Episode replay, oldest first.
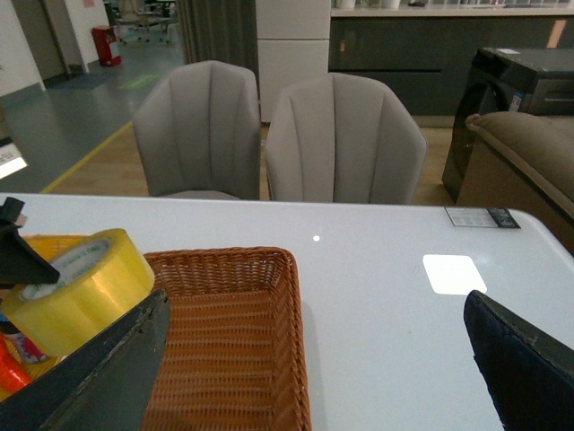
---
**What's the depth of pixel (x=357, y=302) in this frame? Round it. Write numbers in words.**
Fifty-five centimetres.

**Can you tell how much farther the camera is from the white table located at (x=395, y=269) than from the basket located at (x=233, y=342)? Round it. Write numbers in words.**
Sixteen centimetres.

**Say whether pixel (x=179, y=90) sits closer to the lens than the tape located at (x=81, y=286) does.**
No.

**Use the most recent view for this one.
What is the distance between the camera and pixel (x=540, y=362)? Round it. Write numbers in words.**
Seven centimetres.

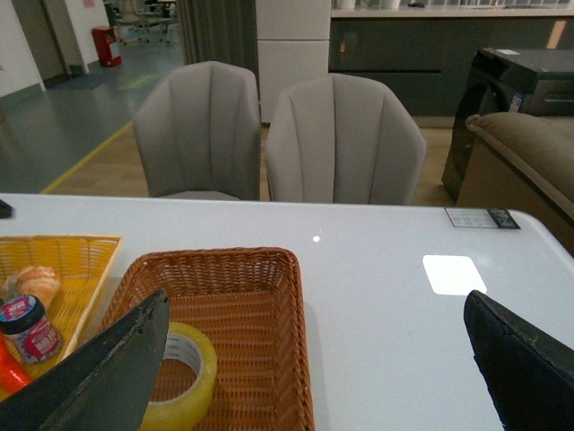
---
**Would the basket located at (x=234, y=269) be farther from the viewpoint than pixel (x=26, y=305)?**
Yes.

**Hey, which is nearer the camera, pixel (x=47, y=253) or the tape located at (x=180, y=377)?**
The tape located at (x=180, y=377).

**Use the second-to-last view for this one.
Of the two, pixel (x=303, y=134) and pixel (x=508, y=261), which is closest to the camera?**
Pixel (x=508, y=261).

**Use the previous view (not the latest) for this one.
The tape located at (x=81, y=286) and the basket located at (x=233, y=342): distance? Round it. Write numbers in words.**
Twenty-six centimetres.

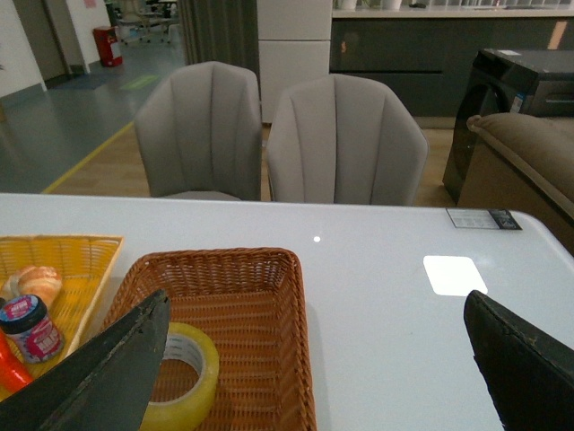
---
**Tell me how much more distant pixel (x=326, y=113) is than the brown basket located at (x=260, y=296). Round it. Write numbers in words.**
Forty-seven centimetres.

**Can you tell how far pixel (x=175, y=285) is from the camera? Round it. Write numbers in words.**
Fifty-four centimetres.

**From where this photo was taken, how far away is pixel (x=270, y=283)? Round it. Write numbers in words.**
Fifty-five centimetres.

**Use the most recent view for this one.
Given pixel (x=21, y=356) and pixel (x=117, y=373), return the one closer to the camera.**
Pixel (x=117, y=373).

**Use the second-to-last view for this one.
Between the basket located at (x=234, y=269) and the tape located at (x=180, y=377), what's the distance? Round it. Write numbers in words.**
Seventeen centimetres.

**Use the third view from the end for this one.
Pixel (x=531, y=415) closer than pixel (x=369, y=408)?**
Yes.

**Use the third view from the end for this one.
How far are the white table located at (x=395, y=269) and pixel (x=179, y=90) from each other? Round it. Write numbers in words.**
Ninety-three centimetres.

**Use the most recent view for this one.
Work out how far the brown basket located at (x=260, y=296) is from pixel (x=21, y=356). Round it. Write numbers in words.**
Thirty-two centimetres.

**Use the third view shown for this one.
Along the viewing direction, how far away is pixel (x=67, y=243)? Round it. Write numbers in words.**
Fifty-eight centimetres.

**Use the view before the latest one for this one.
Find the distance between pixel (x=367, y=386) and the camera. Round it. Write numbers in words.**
Forty-four centimetres.

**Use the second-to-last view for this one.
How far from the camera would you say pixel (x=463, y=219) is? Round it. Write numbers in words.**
Seventy-seven centimetres.

